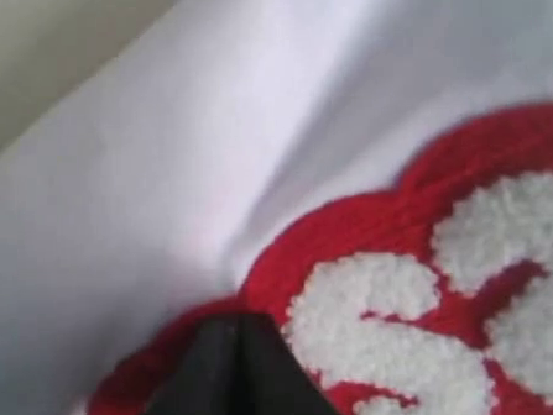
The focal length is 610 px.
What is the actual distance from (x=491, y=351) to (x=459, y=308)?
0.011 metres

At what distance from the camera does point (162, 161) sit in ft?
0.347

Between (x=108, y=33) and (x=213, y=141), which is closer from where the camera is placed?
(x=213, y=141)

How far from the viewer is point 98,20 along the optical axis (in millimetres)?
127

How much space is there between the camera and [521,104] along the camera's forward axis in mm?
121

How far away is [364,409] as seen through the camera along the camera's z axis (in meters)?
0.129

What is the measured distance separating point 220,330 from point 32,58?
0.071 meters

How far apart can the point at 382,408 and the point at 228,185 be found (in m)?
0.058

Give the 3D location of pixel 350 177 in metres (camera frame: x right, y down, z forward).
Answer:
(0.014, -0.006, 0.120)

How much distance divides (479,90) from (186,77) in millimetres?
57

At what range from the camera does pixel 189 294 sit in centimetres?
11.6

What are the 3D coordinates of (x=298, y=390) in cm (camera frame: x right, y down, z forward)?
(0.3, 2.6, 8.8)

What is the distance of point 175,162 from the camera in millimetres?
106

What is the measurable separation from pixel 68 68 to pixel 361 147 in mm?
64

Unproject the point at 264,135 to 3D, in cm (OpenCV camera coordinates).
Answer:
(-0.2, -1.3, 10.8)

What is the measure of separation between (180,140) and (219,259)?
0.080ft

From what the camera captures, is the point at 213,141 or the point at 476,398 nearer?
the point at 213,141

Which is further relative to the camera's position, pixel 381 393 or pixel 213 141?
pixel 381 393

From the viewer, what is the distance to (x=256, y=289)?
4.70 inches

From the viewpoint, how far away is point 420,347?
12.7cm

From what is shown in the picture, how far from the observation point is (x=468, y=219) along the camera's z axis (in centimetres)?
12.2
